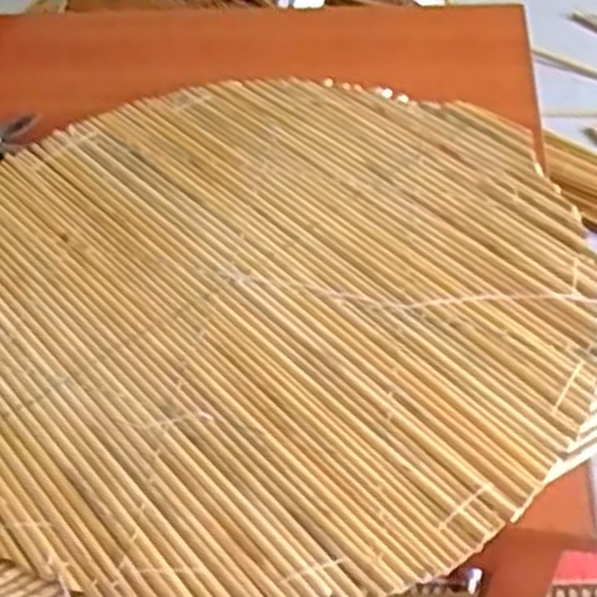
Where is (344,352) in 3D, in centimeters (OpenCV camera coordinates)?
(3.2, 4.1, 67.4)

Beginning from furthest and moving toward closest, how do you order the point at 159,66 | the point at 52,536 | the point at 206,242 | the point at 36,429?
1. the point at 159,66
2. the point at 206,242
3. the point at 36,429
4. the point at 52,536

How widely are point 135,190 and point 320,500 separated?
0.36 metres

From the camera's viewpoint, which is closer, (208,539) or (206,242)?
(208,539)

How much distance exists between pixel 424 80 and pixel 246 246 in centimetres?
32.3

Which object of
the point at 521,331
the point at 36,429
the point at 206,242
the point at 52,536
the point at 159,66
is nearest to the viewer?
the point at 52,536

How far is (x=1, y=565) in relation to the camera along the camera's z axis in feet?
1.82

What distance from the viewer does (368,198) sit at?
0.80m

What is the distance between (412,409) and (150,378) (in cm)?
19.2

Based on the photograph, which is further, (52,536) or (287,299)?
(287,299)

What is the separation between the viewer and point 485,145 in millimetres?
825

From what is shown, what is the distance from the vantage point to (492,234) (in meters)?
0.76

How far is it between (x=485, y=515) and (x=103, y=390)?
282 mm

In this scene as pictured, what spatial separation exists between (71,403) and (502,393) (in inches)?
12.22

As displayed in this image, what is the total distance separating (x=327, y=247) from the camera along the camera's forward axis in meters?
0.76

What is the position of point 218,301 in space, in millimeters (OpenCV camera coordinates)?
(-66, 2, 715)

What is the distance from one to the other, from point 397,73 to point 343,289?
35.2 cm

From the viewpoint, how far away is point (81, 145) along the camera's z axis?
2.831ft

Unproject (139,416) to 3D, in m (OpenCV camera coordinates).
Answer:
(-0.117, 0.086, 0.636)

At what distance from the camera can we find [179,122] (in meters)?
0.88

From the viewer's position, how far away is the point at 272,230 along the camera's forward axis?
2.534 ft

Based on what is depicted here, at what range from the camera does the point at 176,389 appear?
2.140 ft

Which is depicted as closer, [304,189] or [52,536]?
[52,536]
